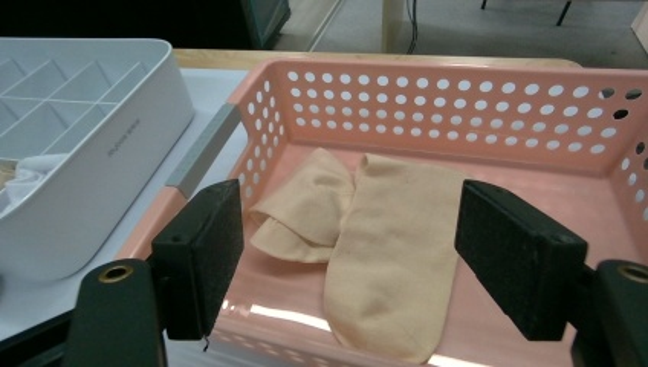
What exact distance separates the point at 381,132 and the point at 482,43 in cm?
172.5

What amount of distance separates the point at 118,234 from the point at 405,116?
0.849 feet

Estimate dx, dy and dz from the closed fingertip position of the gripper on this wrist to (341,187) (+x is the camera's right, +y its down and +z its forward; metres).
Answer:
(0.005, -0.004, 0.134)

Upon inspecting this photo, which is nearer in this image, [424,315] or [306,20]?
[424,315]

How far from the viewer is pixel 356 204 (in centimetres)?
23.3

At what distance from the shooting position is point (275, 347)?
0.535ft

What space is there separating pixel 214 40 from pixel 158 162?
1.31 m

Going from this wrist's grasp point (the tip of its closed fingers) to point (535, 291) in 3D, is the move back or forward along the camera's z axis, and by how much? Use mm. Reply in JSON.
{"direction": "back", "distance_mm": 53}

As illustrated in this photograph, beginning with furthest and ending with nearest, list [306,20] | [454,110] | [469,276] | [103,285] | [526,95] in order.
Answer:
[306,20], [454,110], [526,95], [469,276], [103,285]

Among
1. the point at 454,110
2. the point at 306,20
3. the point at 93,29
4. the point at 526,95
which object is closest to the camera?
the point at 526,95

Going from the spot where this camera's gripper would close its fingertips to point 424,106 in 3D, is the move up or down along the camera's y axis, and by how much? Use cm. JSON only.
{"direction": "up", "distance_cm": 6.8}

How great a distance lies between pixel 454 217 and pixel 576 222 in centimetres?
8.8

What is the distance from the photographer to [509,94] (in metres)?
0.24

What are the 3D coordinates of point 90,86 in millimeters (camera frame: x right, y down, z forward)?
(-259, -108, 368)

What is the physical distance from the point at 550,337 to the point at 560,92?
0.23m

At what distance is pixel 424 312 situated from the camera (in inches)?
7.76

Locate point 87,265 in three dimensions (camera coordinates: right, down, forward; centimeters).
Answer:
(-18.5, 6.4, 25.9)

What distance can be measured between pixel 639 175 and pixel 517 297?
239 mm

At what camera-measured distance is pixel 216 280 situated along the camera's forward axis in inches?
3.11

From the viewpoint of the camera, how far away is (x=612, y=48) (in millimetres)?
1552

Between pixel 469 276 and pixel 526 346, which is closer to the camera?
pixel 526 346

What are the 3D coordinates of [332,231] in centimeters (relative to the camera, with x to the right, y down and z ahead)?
(0.6, 3.3, 22.6)

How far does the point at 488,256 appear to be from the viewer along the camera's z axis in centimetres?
7.4

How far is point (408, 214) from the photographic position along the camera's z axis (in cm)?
23.5

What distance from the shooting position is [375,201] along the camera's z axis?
0.24m

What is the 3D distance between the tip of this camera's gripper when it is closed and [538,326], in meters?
0.06

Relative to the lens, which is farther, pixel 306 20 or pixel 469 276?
pixel 306 20
